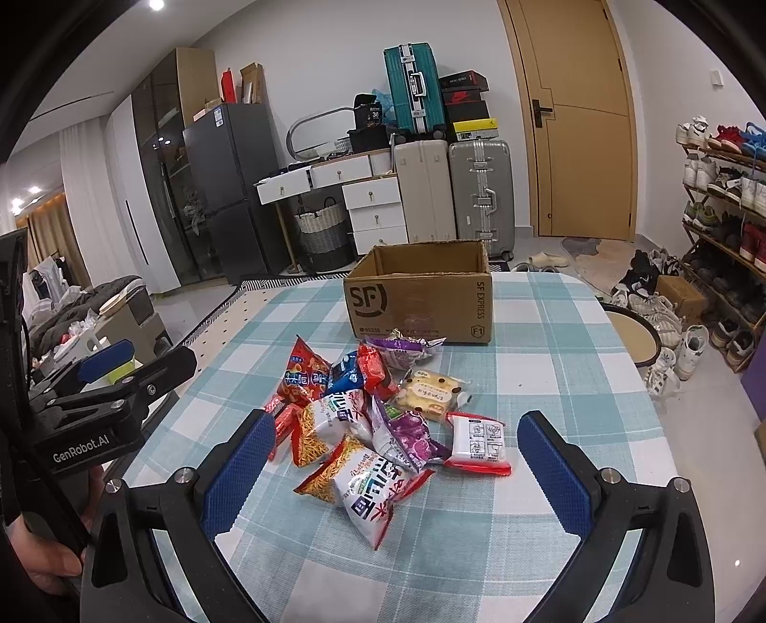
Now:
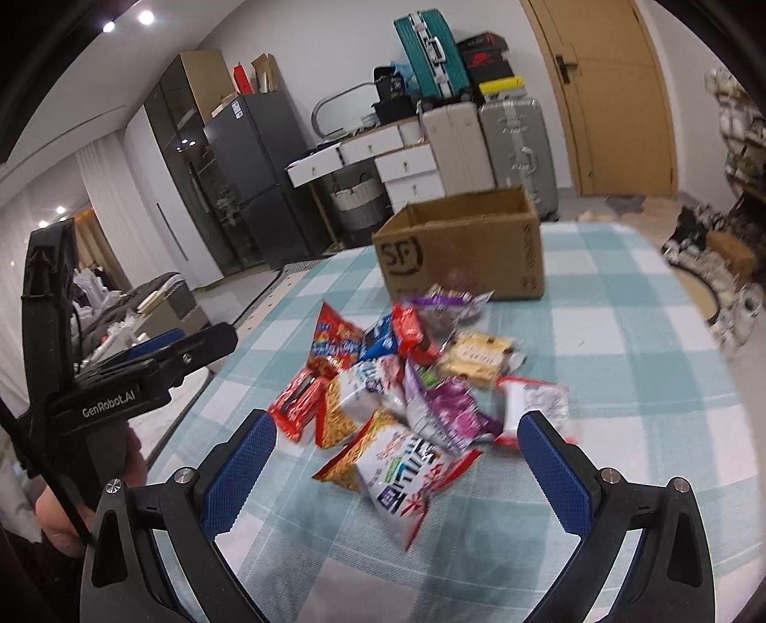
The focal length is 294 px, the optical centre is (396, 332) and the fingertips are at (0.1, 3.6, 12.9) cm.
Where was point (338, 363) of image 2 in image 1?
[309, 392]
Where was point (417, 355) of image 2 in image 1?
[380, 391]
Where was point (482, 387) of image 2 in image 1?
[432, 420]
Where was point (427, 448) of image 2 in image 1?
[390, 467]
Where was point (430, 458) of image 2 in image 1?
[393, 475]
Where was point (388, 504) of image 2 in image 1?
[361, 511]
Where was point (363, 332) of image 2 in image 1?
[329, 365]
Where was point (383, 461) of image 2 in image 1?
[356, 477]
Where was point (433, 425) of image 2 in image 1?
[395, 449]
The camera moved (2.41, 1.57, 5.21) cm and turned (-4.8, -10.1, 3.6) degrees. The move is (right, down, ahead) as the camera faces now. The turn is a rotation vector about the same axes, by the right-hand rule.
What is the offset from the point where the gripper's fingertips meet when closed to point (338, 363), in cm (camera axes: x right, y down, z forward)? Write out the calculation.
Same point in image 1: (309, 392)
Lens distortion: too large to triangulate
Depth by eye ≈ 33.4 cm
Right of the camera = (x - centre x) × depth / focal length = (338 - 396) × 33.4 / 294 = -6.6 cm
Down from the camera = (y - centre y) × depth / focal length = (363 - 332) × 33.4 / 294 = 3.5 cm
Offset = (right, down, depth) - fingertips = (-6.6, 3.5, 33.4) - (0.1, 3.6, 12.9) = (-6.7, -0.1, 20.5) cm
Would closing now pinch that exact spot? no
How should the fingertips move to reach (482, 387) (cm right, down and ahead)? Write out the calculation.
Same point in image 1: (432, 420)
Lens distortion: small
Corrected for the turn = (432, 420) rotated by (4.8, 10.1, -3.6) degrees = (490, 393)
Disparity in x = 490 - 482 = 8 px, too small to triangulate
Depth by eye ≈ 27.9 cm
Right of the camera ≈ 8.5 cm
Down from the camera ≈ 5.5 cm
Offset = (right, down, depth) - fingertips = (8.5, 5.5, 27.9) - (0.1, 3.6, 12.9) = (8.4, 1.9, 15.0) cm
Would closing now pinch that exact spot? no
